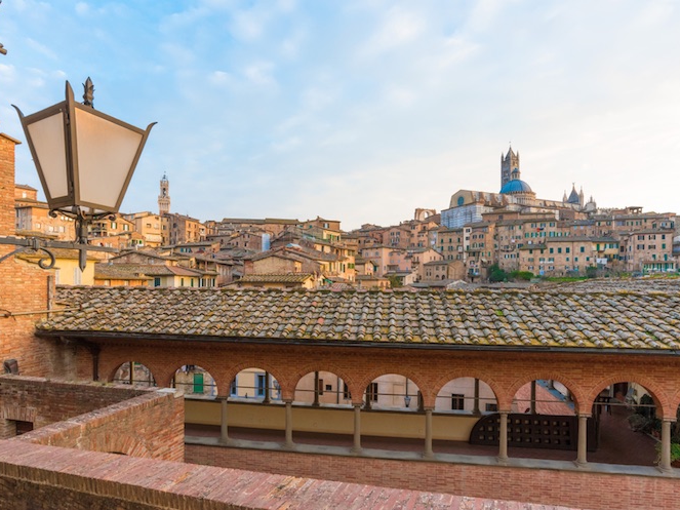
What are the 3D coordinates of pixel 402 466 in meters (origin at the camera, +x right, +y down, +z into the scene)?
(1.34, 4.56, 9.28)

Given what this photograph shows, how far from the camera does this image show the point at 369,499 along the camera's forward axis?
299cm

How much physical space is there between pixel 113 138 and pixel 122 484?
2.60m

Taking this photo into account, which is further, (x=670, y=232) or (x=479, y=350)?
(x=670, y=232)

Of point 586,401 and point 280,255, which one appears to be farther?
point 280,255

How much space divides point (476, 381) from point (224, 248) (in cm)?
6103

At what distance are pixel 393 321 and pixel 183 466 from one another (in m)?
6.06

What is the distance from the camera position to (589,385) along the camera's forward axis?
8.71 m

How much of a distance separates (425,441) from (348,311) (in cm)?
351

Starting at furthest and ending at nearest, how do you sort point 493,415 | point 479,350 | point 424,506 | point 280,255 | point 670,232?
point 670,232, point 280,255, point 493,415, point 479,350, point 424,506

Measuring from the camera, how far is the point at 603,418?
1359 cm

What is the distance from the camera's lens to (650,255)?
76917mm

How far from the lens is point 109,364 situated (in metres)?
10.3

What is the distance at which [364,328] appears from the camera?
8757 millimetres

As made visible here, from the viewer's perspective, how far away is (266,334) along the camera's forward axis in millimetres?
8732

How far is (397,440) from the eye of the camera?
425 inches

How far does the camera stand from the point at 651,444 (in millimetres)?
11146

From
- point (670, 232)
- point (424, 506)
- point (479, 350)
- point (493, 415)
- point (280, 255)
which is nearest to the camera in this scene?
point (424, 506)

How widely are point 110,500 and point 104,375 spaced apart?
8.35m

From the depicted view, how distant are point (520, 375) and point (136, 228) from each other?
263ft

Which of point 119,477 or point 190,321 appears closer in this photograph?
point 119,477

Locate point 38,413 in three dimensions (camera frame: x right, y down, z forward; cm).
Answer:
(-512, 268, 708)

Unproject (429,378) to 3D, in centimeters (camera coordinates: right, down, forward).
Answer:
(188, 260, 911)
